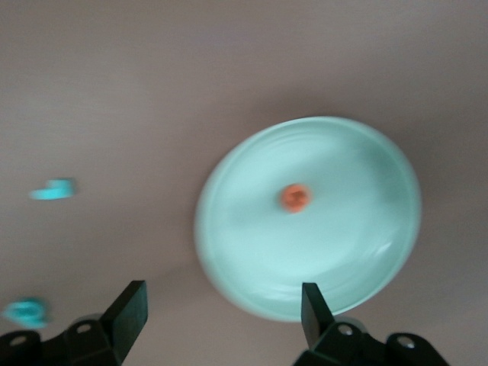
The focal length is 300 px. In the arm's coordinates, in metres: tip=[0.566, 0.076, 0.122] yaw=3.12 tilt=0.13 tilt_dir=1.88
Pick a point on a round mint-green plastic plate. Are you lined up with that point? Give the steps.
Round mint-green plastic plate: at (349, 242)
Where the gripper would land: (227, 219)
Offset right in the picture ~ 0.122 m
Offset up in the picture ~ -0.031 m
Picture right, in the arm's axes = (cos(yaw), sin(yaw)) = (cos(3.12), sin(3.12)) = (-1.000, 0.022)
Picture up, in the arm's axes = (-sin(yaw), cos(yaw)) = (-0.022, -1.000)
Move = offset right * picture right + offset up * picture up = 0.122 * (-1.000, 0.022) + (-0.031) * (-0.022, -1.000) = (-0.121, 0.034) m
New position = tip + move = (0.566, 0.076) + (-0.121, 0.034) = (0.445, 0.110) m
Distance to move = sqrt((-0.121)**2 + 0.034**2) = 0.126 m
Lined up (within 0.02 m)? 0.126 >= 0.02, so no
